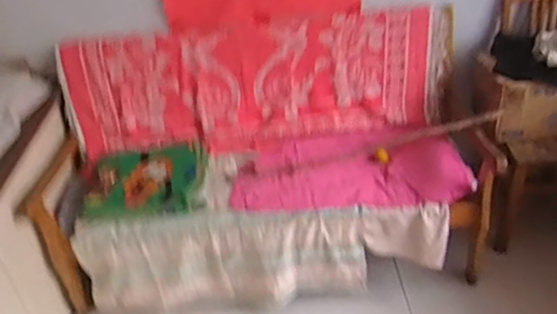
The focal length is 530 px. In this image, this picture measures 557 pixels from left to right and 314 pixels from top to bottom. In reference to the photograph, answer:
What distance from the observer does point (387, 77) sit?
74.96 inches

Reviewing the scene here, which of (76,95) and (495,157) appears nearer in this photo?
(495,157)

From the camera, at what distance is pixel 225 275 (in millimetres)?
1782

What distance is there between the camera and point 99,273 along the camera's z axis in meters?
1.75

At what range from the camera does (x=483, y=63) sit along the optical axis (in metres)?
1.77

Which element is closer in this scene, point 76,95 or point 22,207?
point 22,207

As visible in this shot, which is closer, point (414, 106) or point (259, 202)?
point (259, 202)

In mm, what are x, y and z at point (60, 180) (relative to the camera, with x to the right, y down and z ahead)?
(-736, 80, 1788)

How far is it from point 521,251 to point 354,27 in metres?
1.05

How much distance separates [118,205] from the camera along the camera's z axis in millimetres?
1740

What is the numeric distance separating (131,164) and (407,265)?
1.03 meters

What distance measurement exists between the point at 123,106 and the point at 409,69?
40.42 inches

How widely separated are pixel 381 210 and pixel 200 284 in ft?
2.14

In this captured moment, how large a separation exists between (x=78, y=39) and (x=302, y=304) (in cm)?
120.3

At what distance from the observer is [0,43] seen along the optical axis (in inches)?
74.38

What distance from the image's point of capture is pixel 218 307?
1.84 meters

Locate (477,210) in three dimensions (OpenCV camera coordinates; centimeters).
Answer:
(64.5, 17.3, 174.9)

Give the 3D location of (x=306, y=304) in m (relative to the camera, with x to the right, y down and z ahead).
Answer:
(0.093, 0.491, 1.786)

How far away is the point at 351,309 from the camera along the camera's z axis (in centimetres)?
176.9

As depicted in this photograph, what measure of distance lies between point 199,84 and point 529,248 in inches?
53.83

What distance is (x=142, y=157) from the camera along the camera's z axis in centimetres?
193.7
